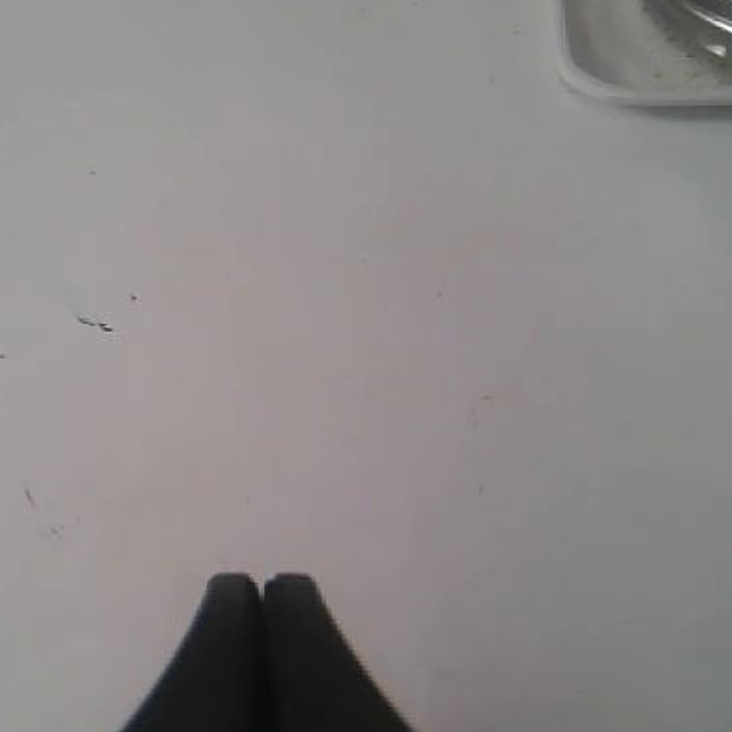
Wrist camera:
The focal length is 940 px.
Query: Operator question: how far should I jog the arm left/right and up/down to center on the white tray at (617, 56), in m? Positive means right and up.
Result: (+0.150, +0.064)
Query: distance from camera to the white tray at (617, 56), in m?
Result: 0.387
